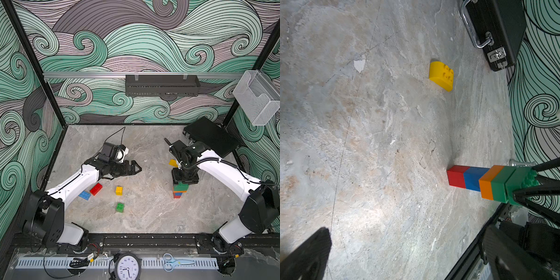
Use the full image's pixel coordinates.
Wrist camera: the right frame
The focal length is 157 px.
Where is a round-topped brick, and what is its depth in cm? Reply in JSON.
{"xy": [440, 76], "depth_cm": 30.2}
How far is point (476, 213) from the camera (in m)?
0.41
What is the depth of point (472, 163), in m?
0.40
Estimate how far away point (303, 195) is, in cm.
17.4
